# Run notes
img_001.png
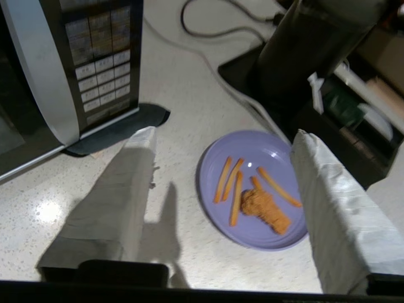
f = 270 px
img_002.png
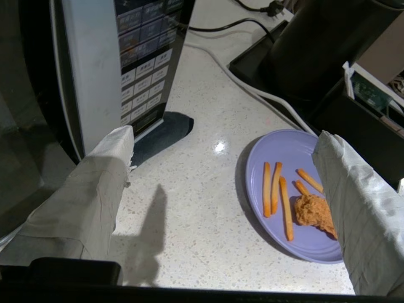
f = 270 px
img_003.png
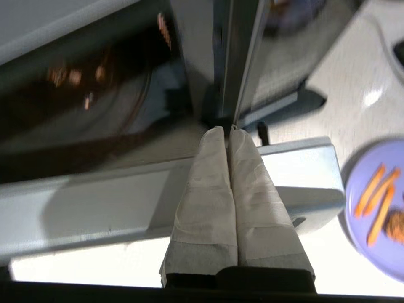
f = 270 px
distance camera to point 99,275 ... 38 cm
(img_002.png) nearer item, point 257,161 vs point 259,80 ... Point 257,161
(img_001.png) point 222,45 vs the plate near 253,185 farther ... Point 222,45
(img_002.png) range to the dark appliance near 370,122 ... 36 cm
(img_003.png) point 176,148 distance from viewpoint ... 39 cm
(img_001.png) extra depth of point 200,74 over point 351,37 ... 15 cm
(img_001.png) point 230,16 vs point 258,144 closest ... Point 258,144
